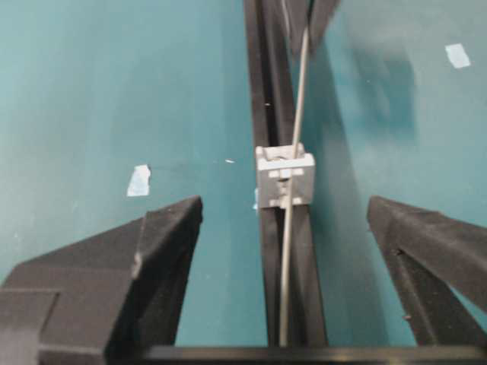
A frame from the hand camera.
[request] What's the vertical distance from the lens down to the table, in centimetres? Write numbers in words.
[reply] Twenty centimetres.
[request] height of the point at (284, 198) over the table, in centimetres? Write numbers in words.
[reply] Four centimetres.
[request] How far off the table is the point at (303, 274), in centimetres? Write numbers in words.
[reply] Four centimetres.
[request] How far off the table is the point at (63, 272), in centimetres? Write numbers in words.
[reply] Fourteen centimetres.
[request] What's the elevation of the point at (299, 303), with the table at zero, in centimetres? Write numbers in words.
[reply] Four centimetres.
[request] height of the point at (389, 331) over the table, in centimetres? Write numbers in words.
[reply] Zero centimetres.
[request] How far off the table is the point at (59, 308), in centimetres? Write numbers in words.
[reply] Fourteen centimetres.
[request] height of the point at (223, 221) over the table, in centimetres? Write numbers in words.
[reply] Zero centimetres.
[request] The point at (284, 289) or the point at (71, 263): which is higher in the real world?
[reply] The point at (71, 263).
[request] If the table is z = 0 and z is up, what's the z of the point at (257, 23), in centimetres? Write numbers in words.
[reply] Four centimetres.
